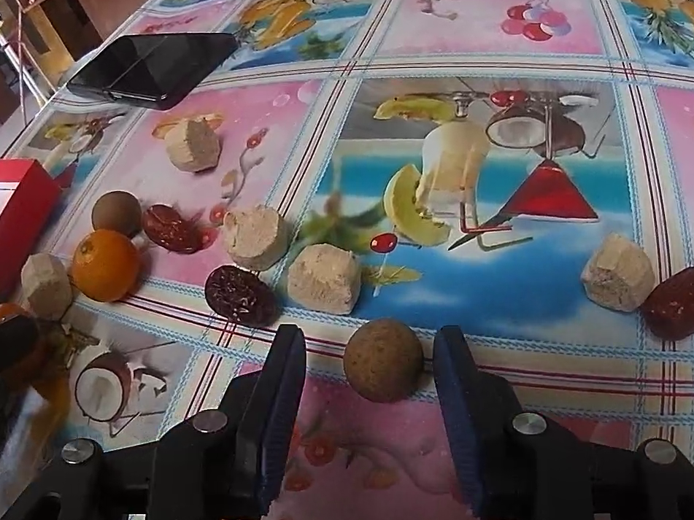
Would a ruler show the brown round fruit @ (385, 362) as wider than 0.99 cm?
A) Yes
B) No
A)
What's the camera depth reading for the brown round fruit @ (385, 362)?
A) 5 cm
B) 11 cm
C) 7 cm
B)
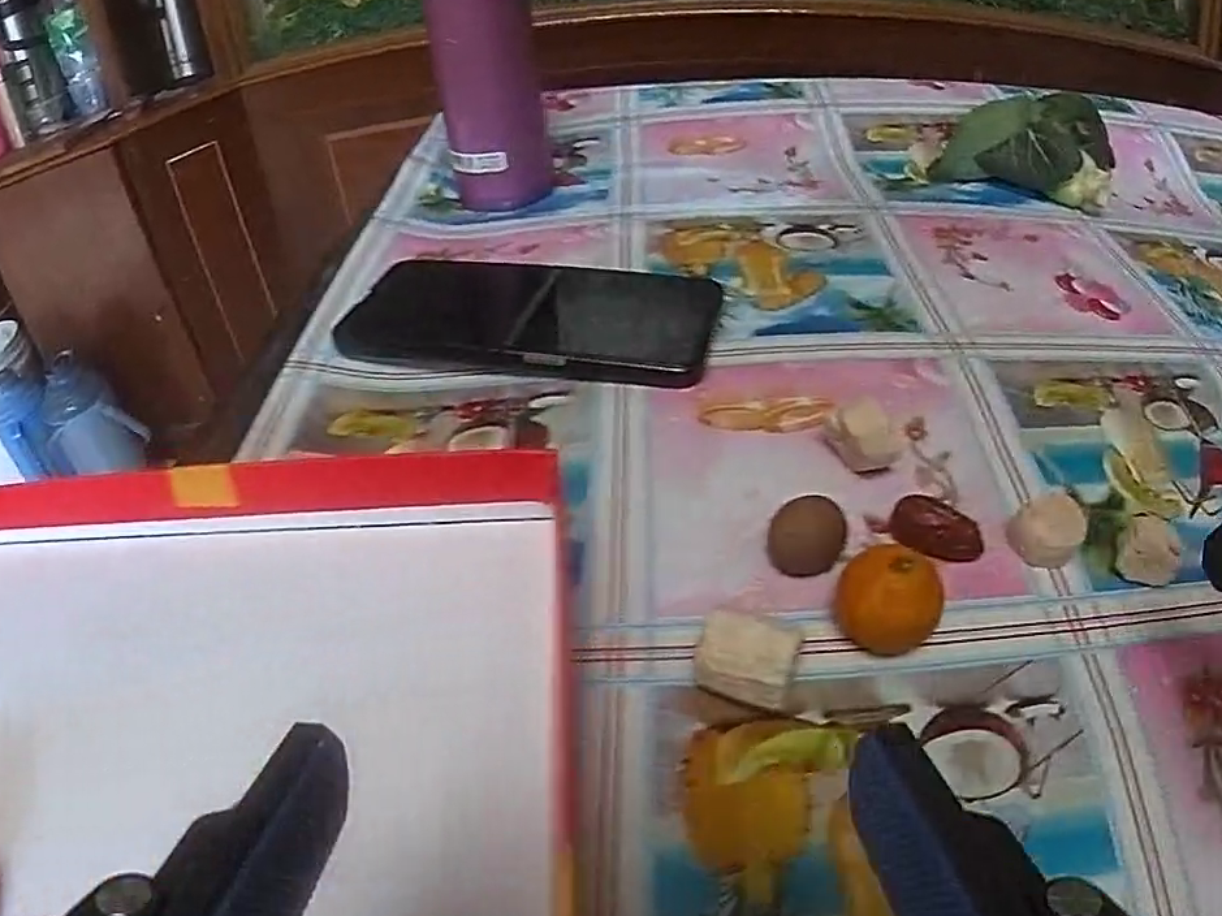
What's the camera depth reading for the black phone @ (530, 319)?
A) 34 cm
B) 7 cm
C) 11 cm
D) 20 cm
A)
